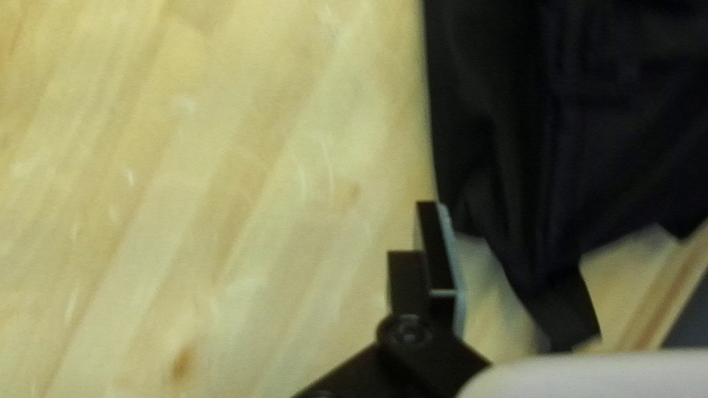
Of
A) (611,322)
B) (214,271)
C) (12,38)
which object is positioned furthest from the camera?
(611,322)

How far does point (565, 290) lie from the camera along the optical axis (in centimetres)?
42.9

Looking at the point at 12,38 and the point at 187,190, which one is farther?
the point at 187,190

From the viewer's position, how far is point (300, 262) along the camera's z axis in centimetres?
35.5

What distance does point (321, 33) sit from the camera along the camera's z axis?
31.7 centimetres

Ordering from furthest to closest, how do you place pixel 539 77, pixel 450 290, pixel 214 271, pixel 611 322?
1. pixel 611 322
2. pixel 539 77
3. pixel 214 271
4. pixel 450 290

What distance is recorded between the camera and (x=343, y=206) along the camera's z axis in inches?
14.04

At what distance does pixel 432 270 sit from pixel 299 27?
21.4 centimetres

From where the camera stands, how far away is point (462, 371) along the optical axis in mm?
100

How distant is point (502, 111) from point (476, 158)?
33 millimetres

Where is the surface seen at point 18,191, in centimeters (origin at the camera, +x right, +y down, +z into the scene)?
(-15.2, -0.3, 27.1)

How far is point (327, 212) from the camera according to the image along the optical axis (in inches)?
13.86

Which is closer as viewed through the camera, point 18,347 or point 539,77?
point 18,347

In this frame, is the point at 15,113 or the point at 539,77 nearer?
the point at 15,113

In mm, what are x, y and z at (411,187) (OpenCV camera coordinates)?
(37, -7, 376)

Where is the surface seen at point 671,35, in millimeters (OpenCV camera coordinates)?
(212, -109, 391)

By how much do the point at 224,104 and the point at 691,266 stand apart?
483 mm

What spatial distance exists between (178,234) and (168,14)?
0.362ft

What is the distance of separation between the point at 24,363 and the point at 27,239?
0.216 ft

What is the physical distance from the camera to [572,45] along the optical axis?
365 millimetres

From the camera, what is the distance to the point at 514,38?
362mm

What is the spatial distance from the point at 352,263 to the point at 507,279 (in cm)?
13.9

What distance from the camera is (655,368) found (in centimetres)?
8.5
